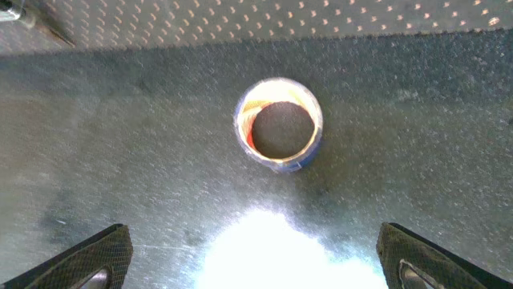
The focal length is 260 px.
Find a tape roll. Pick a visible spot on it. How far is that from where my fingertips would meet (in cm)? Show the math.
Where the fingertips would meet: at (255, 227), depth ≈ 9.9 cm
Tape roll: at (273, 91), depth ≈ 28.6 cm
Forward = object depth - fingertip depth = 28.6 - 9.9 = 18.7 cm
Right of the fingertips ≈ 2.0 cm
Down from the fingertips ≈ -9.1 cm
Distance = √(forward² + right² + down²) = √(18.7² + 2.0² + (-9.1)²) = 20.9 cm
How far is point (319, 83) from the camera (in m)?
0.313
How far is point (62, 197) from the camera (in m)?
0.364
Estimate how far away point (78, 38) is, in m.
0.384
